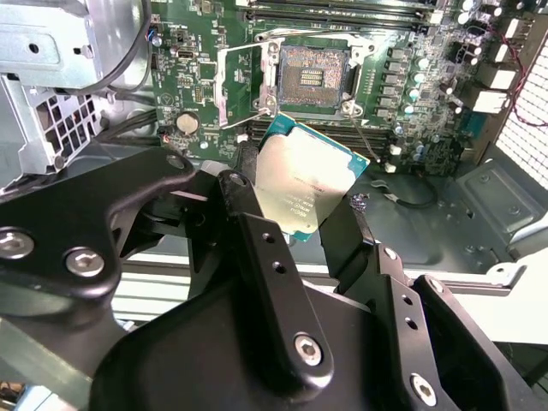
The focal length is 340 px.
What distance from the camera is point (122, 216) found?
0.267 ft

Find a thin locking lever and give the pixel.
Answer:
(367, 145)

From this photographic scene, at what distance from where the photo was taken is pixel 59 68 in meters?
0.221

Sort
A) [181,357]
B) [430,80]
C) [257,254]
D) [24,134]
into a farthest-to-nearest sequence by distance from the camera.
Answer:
[430,80]
[24,134]
[257,254]
[181,357]

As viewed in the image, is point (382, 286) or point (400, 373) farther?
point (382, 286)

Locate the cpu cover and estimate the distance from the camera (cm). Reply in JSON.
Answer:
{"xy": [221, 80], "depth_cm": 25.5}

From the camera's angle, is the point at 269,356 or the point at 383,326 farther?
the point at 383,326

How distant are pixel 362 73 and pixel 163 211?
0.821ft

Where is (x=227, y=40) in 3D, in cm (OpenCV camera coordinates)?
(-3.8, -13.8, 28.4)

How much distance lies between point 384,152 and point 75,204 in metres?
0.306

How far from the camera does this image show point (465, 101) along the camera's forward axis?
0.299 metres

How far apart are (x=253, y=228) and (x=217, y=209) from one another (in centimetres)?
2.2

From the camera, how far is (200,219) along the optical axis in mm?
110

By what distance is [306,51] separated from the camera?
28.5cm

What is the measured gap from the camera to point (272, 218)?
0.489 ft

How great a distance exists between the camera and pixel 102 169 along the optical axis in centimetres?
8.6

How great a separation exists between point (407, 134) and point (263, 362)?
31.2cm

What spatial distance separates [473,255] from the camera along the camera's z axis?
0.254 meters

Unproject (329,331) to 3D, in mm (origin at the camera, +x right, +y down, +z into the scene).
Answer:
(13, 29, 77)
